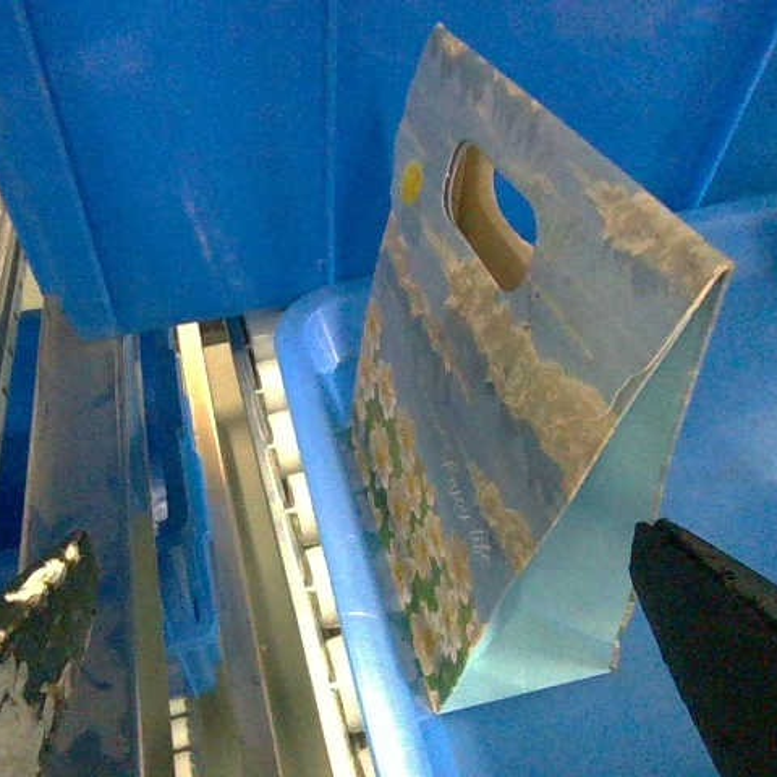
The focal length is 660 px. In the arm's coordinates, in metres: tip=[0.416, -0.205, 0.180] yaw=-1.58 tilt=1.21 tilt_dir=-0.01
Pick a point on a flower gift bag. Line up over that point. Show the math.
Flower gift bag: pixel (526, 379)
Going straight down, the gripper lands at: (364, 711)
Offset right in the image: about 0.036 m
Offset up in the image: about 0.042 m
Image right, in the arm's axes = (cos(yaw), sin(yaw)) = (cos(-1.58), sin(-1.58)) = (-0.009, -1.000)
Image up, in the arm's axes = (-sin(yaw), cos(yaw)) = (1.000, -0.009)
Move = offset right * image right + offset up * image up = 0.036 * (-0.009, -1.000) + 0.042 * (1.000, -0.009) = (0.042, -0.036) m
New position = tip + move = (0.416, -0.205) + (0.042, -0.036) = (0.458, -0.241) m
Length of the move = sqrt(0.042^2 + (-0.036)^2) = 0.055 m
Lined up before moving (within 0.02 m)? 0.055 >= 0.02, so no
